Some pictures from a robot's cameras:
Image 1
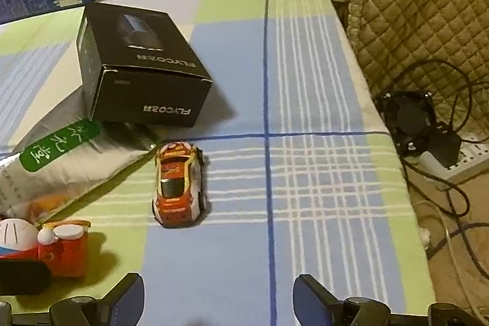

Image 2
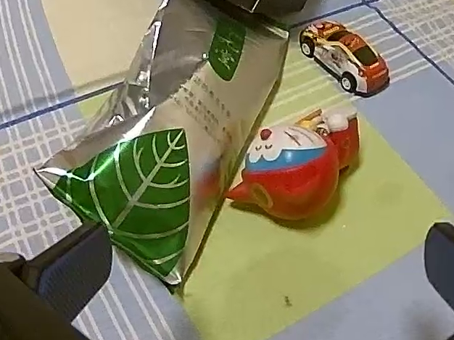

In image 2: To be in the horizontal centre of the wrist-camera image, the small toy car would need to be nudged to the left.
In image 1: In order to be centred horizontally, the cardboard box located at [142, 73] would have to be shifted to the right.
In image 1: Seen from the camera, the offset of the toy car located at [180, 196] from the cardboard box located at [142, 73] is 1.0 in right, 3.0 in down and 0.3 in back.
